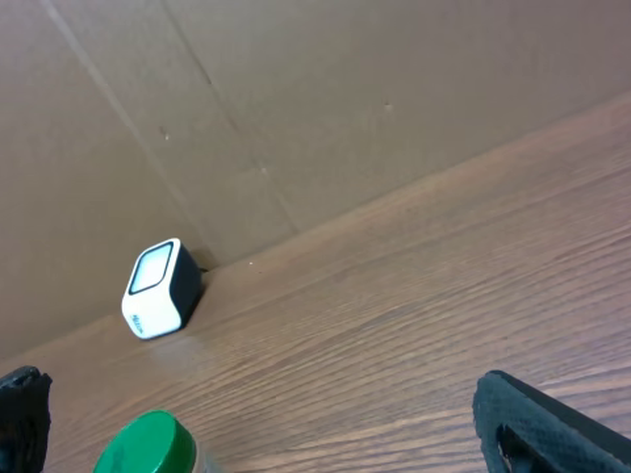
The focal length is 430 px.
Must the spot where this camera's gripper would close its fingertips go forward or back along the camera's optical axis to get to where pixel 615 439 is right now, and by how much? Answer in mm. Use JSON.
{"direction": "back", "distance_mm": 23}

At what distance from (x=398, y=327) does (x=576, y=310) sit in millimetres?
131

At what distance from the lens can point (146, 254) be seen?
0.64 metres

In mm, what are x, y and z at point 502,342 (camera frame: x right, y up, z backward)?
(135, -77, -324)

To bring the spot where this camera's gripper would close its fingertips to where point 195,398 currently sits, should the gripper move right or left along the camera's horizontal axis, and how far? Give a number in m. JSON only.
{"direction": "left", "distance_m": 0.115}

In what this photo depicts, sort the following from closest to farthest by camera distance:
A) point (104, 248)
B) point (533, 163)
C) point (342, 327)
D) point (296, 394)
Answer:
point (296, 394) → point (342, 327) → point (533, 163) → point (104, 248)

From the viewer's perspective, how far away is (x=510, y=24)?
519mm

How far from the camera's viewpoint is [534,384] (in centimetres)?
28.6

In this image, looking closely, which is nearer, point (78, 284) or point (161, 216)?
point (161, 216)

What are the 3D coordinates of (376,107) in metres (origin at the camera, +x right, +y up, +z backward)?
(0.079, 0.170, -0.571)

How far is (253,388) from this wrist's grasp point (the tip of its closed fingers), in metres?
0.33

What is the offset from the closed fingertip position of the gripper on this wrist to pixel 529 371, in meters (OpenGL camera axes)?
(0.149, -0.054, -0.200)

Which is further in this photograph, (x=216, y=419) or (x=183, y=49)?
(x=183, y=49)

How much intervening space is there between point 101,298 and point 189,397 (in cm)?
42.4

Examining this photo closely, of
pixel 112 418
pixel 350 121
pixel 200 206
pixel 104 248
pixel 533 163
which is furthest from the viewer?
pixel 104 248

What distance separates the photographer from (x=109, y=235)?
27.16 inches

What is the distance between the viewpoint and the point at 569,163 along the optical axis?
0.48 metres

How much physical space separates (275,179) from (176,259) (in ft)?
0.60

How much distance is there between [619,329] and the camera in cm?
29.3

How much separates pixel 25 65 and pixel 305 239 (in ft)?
1.54

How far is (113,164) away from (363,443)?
0.54m

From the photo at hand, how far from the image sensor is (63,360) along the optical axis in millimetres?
681

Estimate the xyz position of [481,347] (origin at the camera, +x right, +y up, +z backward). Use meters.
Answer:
(0.121, -0.082, -0.327)

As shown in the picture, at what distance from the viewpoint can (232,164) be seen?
2.026 feet

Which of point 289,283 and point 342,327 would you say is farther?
point 289,283

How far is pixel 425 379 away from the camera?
32.7cm

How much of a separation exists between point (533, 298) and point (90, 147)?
1.977 ft
